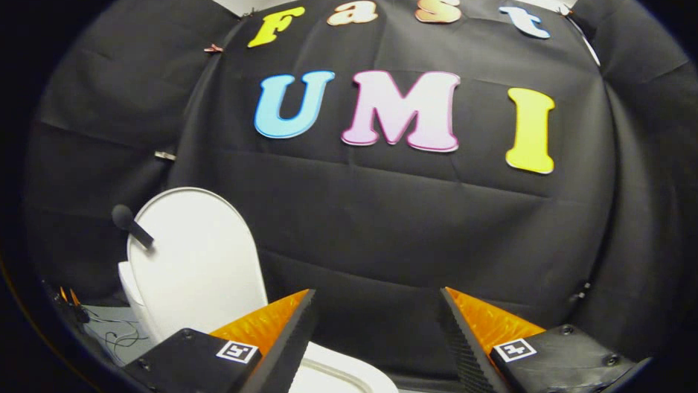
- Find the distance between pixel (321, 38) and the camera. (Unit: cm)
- 90.1 cm
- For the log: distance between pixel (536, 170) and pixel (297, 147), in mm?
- 798 mm
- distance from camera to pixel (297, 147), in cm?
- 85.2 cm
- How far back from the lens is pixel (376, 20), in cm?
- 81.5 cm
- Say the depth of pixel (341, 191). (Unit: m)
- 0.770 m
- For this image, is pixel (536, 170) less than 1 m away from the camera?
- yes
